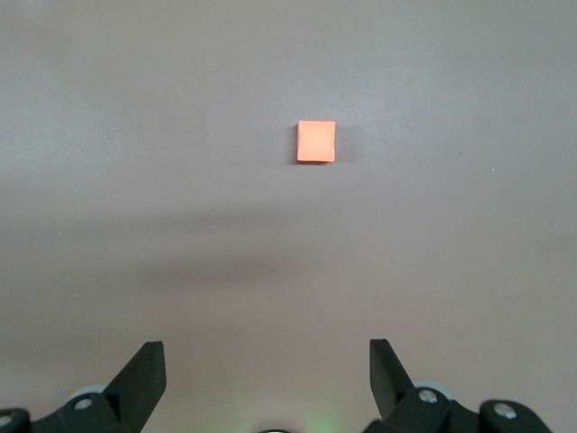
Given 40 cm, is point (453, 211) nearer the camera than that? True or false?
False

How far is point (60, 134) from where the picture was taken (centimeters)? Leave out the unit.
61.4

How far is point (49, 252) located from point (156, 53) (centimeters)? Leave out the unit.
41.6

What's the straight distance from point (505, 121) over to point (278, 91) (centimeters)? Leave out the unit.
39.2

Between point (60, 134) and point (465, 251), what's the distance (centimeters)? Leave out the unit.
75.6

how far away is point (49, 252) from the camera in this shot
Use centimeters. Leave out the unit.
65.1

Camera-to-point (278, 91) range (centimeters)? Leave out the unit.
59.4

